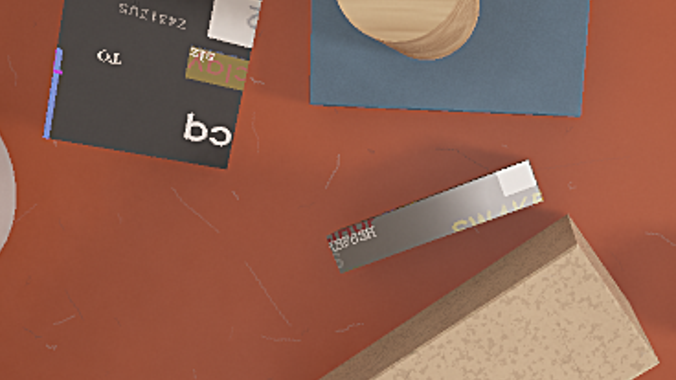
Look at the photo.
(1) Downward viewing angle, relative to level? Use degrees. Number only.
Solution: 75
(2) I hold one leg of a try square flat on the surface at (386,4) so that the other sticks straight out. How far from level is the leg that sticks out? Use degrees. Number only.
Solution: 90
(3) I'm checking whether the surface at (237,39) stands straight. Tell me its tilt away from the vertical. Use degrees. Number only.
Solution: 52
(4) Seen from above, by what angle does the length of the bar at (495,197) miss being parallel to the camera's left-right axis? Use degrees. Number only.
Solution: 22
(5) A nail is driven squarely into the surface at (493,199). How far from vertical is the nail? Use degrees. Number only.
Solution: 0
